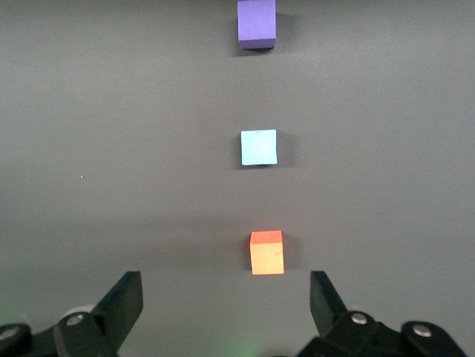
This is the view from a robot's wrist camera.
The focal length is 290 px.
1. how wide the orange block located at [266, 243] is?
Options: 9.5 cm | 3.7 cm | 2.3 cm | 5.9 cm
5.9 cm
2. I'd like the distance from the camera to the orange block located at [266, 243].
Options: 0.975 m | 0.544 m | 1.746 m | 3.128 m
0.544 m
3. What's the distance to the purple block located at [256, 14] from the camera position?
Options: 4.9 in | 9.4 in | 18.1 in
18.1 in
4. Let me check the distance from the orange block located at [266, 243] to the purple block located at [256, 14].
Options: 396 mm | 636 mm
396 mm
